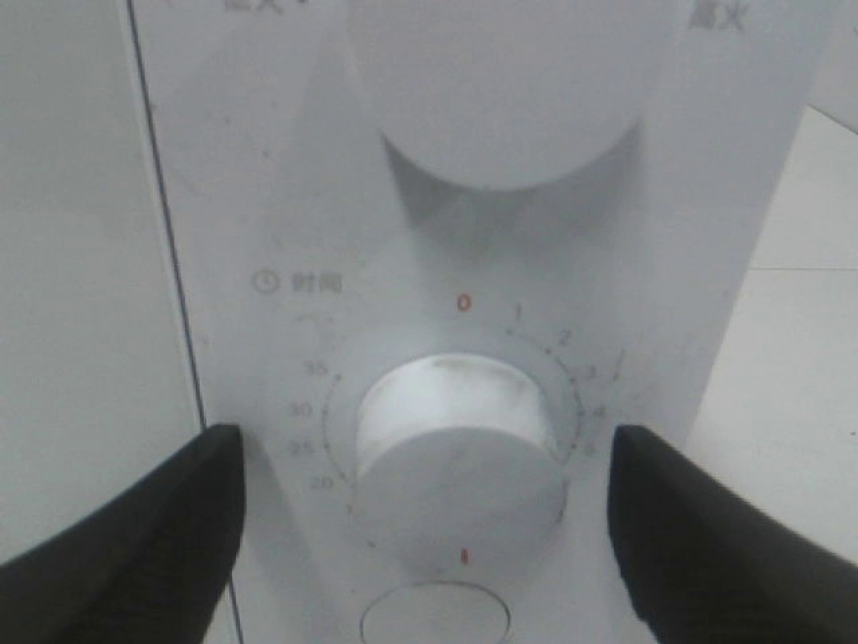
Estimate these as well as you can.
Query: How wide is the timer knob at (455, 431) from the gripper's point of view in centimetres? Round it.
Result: 3 cm.
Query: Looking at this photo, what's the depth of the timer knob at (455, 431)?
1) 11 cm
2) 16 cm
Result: 1) 11 cm
